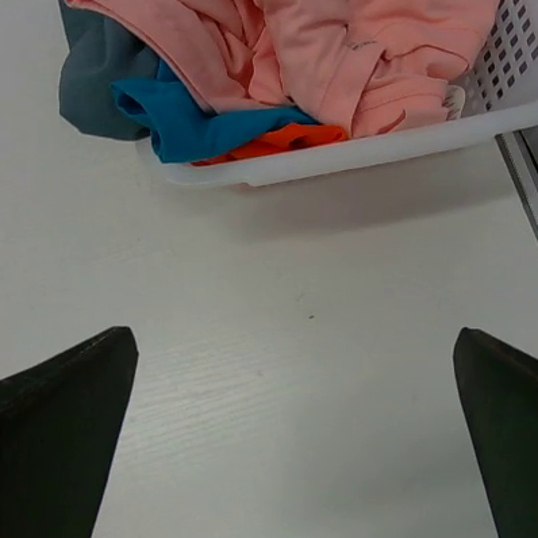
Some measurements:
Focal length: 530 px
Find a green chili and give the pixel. Not in this picture
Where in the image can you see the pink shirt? (325, 10)
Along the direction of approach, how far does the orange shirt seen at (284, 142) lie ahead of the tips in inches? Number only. 6.9
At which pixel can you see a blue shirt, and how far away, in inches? (196, 125), 11.6 in
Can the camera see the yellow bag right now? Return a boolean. False
